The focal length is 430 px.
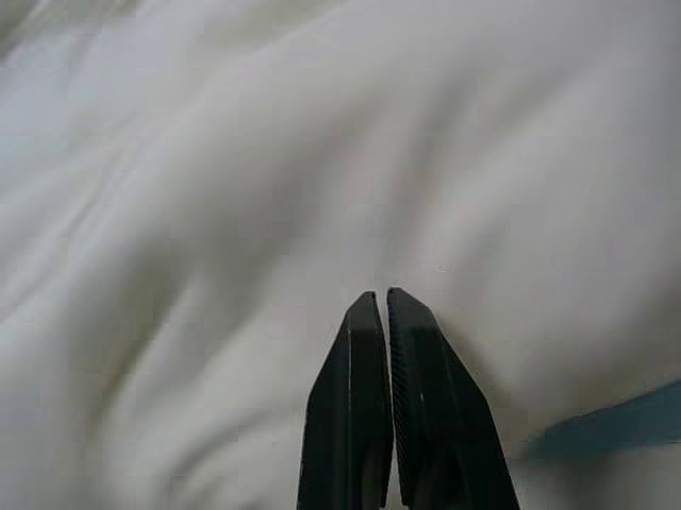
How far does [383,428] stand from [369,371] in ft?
0.035

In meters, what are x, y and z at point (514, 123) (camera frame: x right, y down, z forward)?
(0.043, -0.031, 0.104)

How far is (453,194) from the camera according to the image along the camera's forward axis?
106mm

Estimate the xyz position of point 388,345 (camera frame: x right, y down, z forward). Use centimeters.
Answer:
(1.1, 2.1, 9.3)

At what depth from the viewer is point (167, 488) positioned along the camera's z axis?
11.3 cm

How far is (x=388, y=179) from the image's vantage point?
11.0 cm

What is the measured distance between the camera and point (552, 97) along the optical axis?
10.2 cm

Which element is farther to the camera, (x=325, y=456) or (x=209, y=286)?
(x=209, y=286)

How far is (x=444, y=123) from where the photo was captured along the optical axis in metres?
0.108

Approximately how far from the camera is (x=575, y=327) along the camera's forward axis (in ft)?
0.309

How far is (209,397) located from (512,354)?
2.96 inches

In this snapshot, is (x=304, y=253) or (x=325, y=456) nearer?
(x=325, y=456)

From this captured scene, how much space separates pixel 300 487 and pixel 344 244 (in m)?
0.063

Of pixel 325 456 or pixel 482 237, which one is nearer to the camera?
pixel 325 456

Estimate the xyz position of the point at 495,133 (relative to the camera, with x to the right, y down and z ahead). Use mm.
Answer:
(39, -29, 106)

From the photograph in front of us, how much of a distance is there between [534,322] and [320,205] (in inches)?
2.30

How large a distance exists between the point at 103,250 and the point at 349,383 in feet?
0.251

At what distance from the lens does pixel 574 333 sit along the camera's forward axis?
3.73 inches

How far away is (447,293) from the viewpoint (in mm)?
104

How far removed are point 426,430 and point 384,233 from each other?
0.179 feet

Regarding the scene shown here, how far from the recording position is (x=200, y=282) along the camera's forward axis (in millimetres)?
114
